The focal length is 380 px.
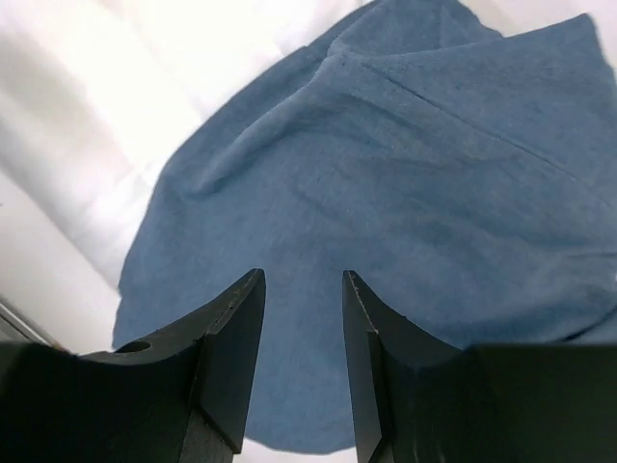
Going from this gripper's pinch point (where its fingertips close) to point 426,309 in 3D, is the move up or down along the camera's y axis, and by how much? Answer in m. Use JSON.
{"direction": "down", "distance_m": 0.034}

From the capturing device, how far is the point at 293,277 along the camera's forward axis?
0.258 meters

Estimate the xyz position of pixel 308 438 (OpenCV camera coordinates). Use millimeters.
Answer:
(-6, 156, 279)

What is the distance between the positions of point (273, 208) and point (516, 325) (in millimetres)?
177

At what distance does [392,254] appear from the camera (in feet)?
0.806

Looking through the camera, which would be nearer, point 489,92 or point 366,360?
point 366,360

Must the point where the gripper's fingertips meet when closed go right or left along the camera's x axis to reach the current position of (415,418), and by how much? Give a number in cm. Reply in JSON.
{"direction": "right", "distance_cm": 1.9}

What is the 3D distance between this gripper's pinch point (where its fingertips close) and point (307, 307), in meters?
0.120

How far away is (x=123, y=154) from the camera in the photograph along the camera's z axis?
0.261 meters

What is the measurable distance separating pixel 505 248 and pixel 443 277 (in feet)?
0.137

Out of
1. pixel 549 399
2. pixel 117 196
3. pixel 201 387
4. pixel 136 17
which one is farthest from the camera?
pixel 117 196

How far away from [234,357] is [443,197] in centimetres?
17.8

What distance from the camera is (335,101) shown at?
0.710 ft

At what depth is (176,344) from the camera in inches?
2.95

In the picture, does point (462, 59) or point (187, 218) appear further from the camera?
point (187, 218)

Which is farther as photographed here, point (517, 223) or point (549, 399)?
point (517, 223)

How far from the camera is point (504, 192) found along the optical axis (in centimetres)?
22.2

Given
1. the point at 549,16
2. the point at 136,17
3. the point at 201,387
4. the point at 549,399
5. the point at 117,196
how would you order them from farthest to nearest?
the point at 117,196
the point at 136,17
the point at 549,16
the point at 201,387
the point at 549,399

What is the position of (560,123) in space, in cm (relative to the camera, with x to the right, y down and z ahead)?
(13.7, -5.9, 21.1)

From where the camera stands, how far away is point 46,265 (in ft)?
1.247

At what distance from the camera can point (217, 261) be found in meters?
0.265

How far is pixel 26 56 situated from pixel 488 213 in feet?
1.032

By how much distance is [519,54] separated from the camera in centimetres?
19.8

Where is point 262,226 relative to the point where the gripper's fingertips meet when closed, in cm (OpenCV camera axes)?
(-3.0, -2.1, 10.2)

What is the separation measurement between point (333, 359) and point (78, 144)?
9.31 inches

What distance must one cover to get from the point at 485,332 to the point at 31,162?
41.8cm

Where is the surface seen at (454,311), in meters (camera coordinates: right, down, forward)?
(0.091, 0.054, 0.249)
